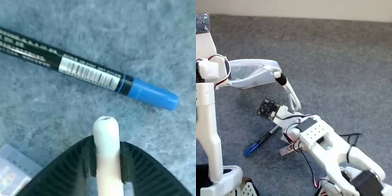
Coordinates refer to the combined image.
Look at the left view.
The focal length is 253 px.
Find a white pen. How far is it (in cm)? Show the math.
Position in the image: (106, 131)
Edge pixels: (96, 174), (121, 173)
Span in the image = √((121 − 96)² + (174 − 173)²) = 25 px
Actual span ≈ 1.2 cm
Distance = focal length × actual span / span in the image = 253 × 1.2 / 25 = 12.1 cm
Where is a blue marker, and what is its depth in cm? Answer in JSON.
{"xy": [67, 65], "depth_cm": 11.5}
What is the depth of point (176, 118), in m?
0.136
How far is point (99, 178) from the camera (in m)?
0.120
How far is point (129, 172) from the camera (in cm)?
10.4
